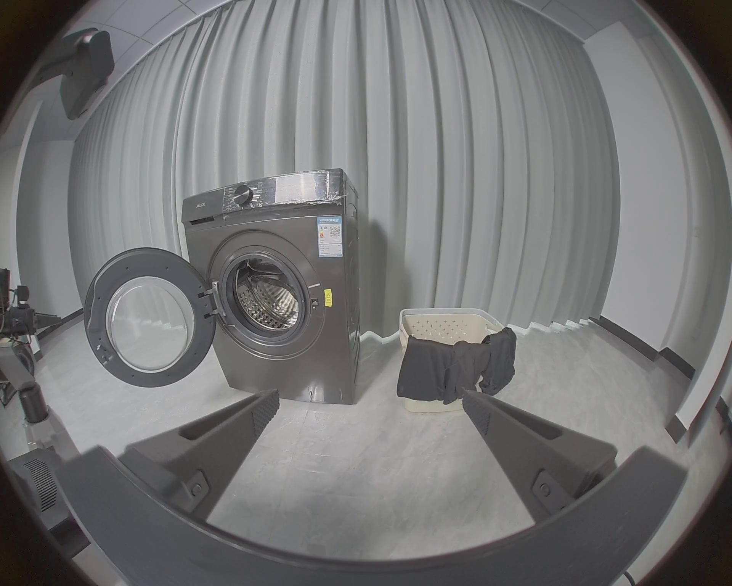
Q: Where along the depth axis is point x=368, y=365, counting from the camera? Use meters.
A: 1.006 meters
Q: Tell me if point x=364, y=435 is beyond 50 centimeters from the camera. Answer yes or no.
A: yes
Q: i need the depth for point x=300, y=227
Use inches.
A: 20.4 inches
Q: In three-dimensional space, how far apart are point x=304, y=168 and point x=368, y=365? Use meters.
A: 1.105 meters
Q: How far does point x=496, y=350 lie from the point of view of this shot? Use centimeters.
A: 55.5 centimeters
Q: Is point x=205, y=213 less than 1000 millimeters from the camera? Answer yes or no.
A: yes
